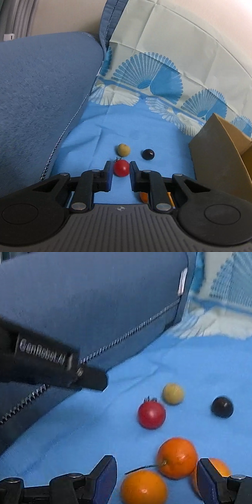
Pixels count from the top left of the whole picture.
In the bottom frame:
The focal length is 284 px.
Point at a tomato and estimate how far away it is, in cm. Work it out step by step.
Position in the image: (151, 414)
Edges: (144, 428), (158, 401)
Apparent size = √((158 - 144)² + (428 - 401)²) = 30 px
True size ≈ 3.4 cm
Depth = focal length · true size / apparent size = 284 · 3.4 / 30 = 32.2 cm
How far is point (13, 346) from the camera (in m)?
0.119
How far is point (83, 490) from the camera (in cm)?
9.5
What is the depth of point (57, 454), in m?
0.278
